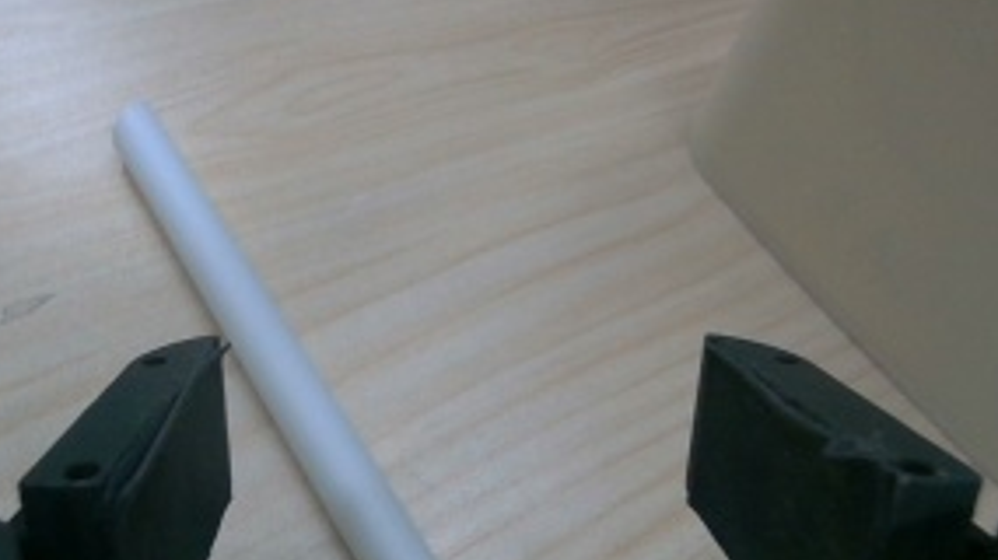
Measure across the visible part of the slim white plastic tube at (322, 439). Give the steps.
True size ≈ 1.1 cm
Opposite edges: (299, 455), (349, 423)
Apparent size = √((349 − 299)² + (455 − 423)²) = 59 px
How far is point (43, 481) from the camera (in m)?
0.066
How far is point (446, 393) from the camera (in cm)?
16.2
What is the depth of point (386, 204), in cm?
18.8
